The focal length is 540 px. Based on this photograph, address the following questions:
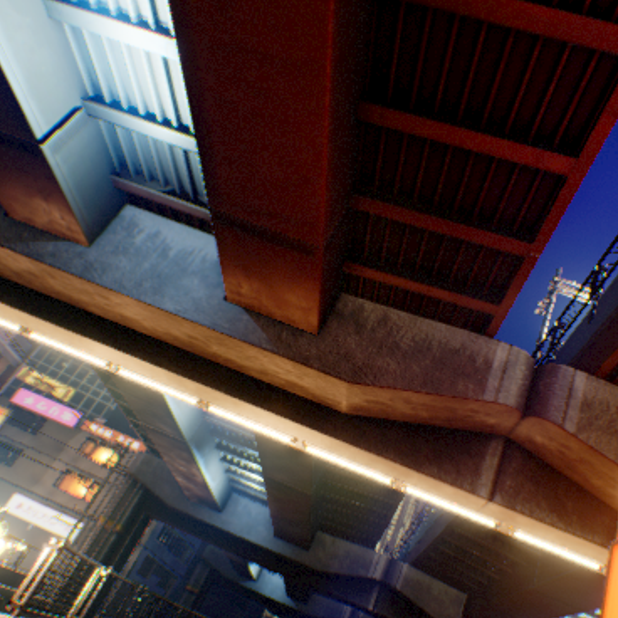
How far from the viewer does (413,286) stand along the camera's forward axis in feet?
35.9

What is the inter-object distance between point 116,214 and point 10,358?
29.0 m

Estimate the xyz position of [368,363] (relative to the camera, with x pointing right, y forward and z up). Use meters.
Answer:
(1.25, 10.75, -1.15)

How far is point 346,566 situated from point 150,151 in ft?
80.8

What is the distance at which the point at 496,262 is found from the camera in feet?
32.8

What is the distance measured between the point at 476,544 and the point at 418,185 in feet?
61.4

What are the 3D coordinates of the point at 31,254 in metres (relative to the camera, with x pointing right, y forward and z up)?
(-5.86, 12.30, 1.06)

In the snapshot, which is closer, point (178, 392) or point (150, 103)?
point (150, 103)

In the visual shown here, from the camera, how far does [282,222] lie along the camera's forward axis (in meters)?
9.11

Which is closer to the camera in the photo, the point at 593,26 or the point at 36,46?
the point at 593,26

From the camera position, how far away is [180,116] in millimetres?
10699

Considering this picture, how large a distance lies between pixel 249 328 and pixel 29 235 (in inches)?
212

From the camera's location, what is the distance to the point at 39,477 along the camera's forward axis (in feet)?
143

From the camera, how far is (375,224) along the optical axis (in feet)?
34.7

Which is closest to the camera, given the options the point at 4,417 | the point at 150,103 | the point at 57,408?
the point at 150,103

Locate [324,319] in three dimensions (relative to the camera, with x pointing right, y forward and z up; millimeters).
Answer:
(389, 11376, -291)

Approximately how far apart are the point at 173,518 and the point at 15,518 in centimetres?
1812

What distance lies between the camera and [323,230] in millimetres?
8867

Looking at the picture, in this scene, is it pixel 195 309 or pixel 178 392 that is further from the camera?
pixel 178 392

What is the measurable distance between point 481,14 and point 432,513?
2555cm

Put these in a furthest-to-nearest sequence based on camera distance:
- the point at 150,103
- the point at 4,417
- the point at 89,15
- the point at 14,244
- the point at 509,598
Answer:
the point at 4,417 > the point at 509,598 > the point at 14,244 > the point at 150,103 > the point at 89,15

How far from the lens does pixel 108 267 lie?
12.1m

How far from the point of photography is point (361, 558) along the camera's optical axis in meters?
28.6
